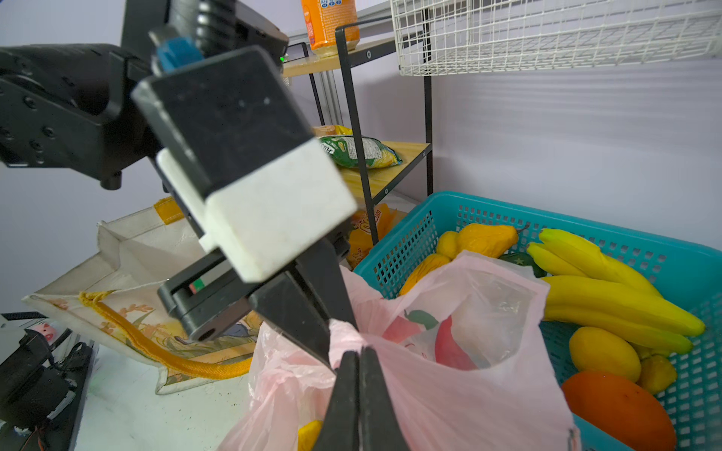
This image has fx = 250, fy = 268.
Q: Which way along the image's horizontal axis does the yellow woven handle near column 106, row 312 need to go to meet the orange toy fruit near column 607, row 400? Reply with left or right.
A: right
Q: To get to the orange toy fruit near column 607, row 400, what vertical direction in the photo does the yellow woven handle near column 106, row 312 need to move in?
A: down
